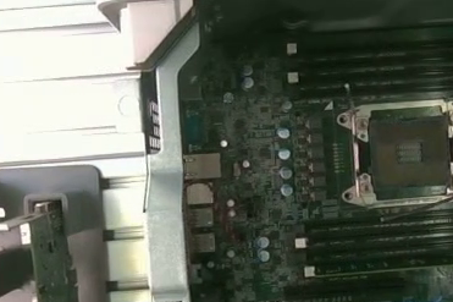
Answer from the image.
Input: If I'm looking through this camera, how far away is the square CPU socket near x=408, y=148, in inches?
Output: The depth is 13.8in.
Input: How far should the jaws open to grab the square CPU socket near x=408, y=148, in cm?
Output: 5.8cm wide.
